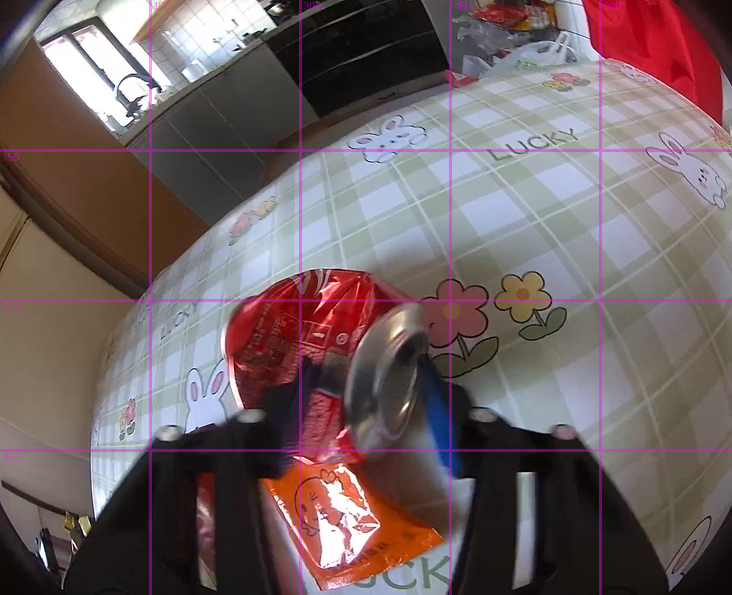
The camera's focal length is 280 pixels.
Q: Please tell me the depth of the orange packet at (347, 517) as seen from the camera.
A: 9.9 cm
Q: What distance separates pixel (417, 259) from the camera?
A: 17.4 cm
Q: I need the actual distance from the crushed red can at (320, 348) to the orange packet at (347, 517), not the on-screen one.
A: 8.3 cm
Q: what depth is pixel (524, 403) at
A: 10.7 cm
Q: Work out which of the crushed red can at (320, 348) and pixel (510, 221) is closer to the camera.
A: the crushed red can at (320, 348)
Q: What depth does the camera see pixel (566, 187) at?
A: 14.8 cm
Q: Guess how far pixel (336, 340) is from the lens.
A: 12.5 cm
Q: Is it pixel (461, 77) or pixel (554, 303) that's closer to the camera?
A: pixel (554, 303)
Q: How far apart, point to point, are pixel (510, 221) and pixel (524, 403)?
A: 10.9 cm
